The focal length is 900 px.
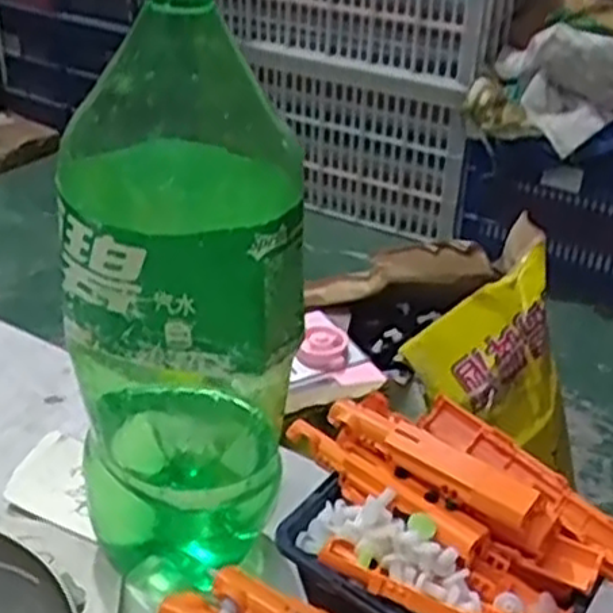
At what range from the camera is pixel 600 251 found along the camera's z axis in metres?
1.781

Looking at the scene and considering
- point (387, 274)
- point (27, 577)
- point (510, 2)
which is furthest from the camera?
point (510, 2)

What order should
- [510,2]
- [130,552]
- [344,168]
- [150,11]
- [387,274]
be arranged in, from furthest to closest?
[344,168], [510,2], [387,274], [130,552], [150,11]

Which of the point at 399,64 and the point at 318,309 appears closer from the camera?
the point at 318,309

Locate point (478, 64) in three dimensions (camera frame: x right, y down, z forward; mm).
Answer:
(316, -445, 1662)

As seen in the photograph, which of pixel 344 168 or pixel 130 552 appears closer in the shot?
pixel 130 552

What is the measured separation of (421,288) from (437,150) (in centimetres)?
106.2

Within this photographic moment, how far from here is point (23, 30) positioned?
2.198m

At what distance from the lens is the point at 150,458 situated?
50.7 centimetres

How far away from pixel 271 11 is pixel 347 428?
4.956 feet

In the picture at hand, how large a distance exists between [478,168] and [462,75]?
187mm

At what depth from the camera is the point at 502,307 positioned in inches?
25.65

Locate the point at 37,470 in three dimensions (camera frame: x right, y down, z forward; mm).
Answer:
(-164, 100, 541)

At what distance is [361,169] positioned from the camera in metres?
1.981

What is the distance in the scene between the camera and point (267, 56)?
6.283 feet

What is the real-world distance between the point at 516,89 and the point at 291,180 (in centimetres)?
134.4

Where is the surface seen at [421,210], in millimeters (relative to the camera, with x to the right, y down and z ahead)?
(250, -208, 1956)

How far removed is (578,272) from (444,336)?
1.310 meters

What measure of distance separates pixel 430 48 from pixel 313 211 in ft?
1.683

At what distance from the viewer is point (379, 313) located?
87.5 centimetres

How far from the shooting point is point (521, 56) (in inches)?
62.66

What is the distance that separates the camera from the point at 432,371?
1.953ft
